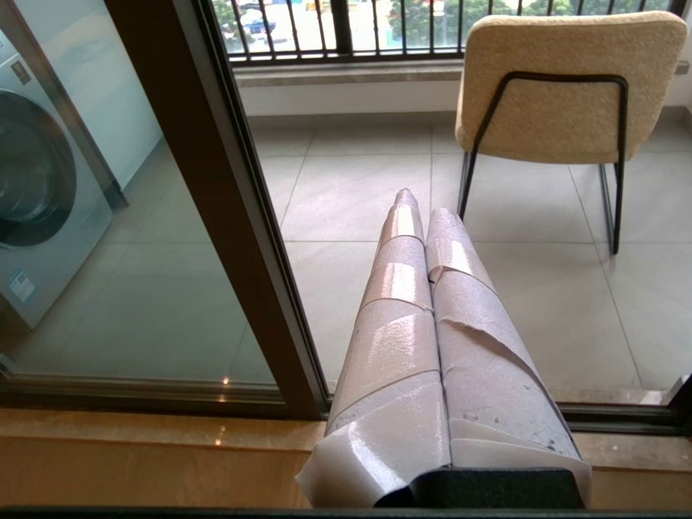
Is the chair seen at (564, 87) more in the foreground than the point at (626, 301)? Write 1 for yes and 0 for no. 1
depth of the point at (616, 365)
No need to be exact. 129 centimetres.
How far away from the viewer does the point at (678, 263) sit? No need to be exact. Somewhere near 152 centimetres.
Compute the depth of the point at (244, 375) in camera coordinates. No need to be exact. Looks like 118 centimetres.
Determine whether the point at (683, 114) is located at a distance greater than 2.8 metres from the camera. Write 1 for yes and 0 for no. 0
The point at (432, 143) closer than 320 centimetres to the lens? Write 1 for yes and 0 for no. 1
